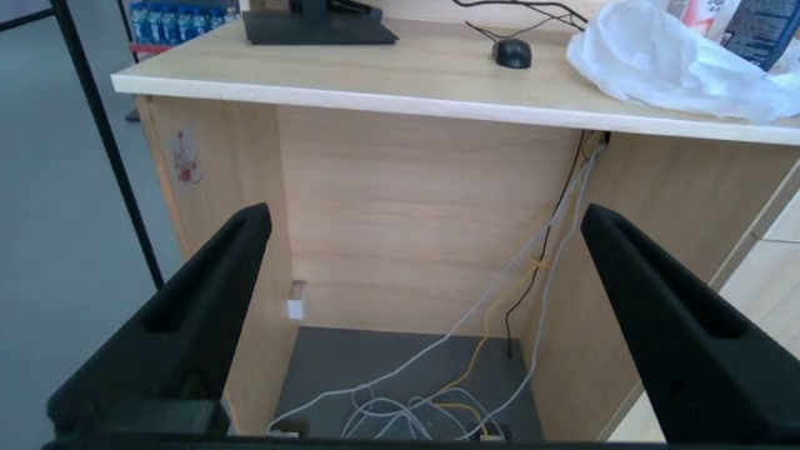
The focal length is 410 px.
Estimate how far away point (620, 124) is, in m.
0.423
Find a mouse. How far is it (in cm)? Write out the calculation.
Position in the image: (511, 53)
Opposite edges: (491, 50), (531, 55)
Span in pixels = sqrt((531 - 491)**2 + (55 - 50)**2) = 40 px
Physical span ~ 5.5 cm
Depth = focal length * physical span / span in pixels = 410 * 5.5 / 40 = 56.4 cm
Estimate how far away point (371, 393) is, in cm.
116.4
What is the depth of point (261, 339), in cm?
95.9
